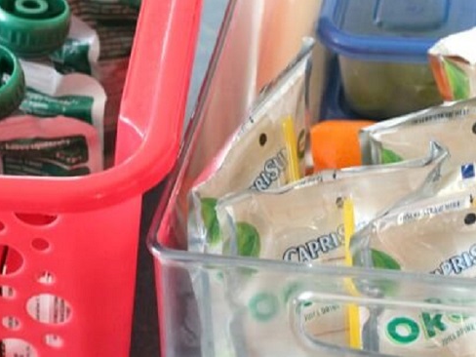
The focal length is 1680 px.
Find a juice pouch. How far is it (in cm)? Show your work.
Pixel: (255, 151)
Edges: (190, 247), (311, 42)
Span in pixels = sqrt((311 - 190)**2 + (247 - 42)**2) = 238 px
Actual span ~ 11.9 cm
Distance from the camera = focal length * actual span / span in pixels = 1680 * 11.9 / 238 = 84.0 cm
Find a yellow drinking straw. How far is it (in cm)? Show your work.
Pixel: (350, 261)
Edges: (346, 197), (354, 347)
Span in pixels = sqrt((354 - 346)**2 + (347 - 197)**2) = 150 px
Actual span ~ 7.1 cm
Distance from the camera = focal length * actual span / span in pixels = 1680 * 7.1 / 150 = 79.5 cm
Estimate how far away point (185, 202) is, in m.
0.831
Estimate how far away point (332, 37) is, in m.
0.943
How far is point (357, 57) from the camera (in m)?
0.941
